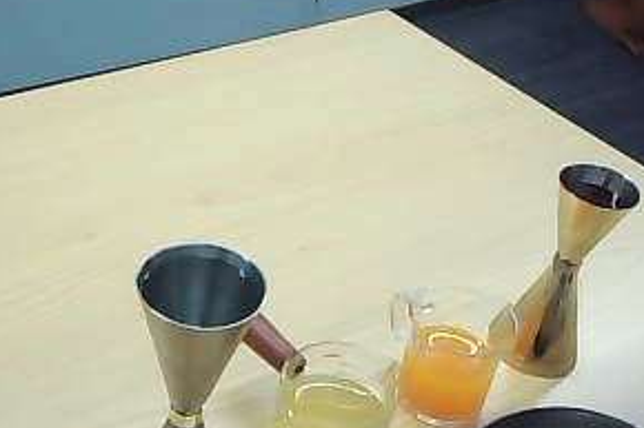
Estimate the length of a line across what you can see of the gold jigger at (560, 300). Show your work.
Real size ≈ 13.1 cm
Edges: (535, 374), (606, 168)
Size in pixels = √((606 − 535)² + (374 − 168)²) = 218 px
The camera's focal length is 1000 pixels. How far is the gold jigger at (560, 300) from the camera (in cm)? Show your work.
Distance from the camera = focal length × real size / size in pixels = 1000 × 13.1 / 218 = 60.1 cm
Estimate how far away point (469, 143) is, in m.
0.818
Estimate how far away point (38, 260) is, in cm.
64.8
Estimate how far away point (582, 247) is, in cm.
56.6
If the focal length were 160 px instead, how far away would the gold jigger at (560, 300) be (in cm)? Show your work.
Distance from the camera = focal length × real size / size in pixels = 160 × 13.1 / 218 = 9.6 cm
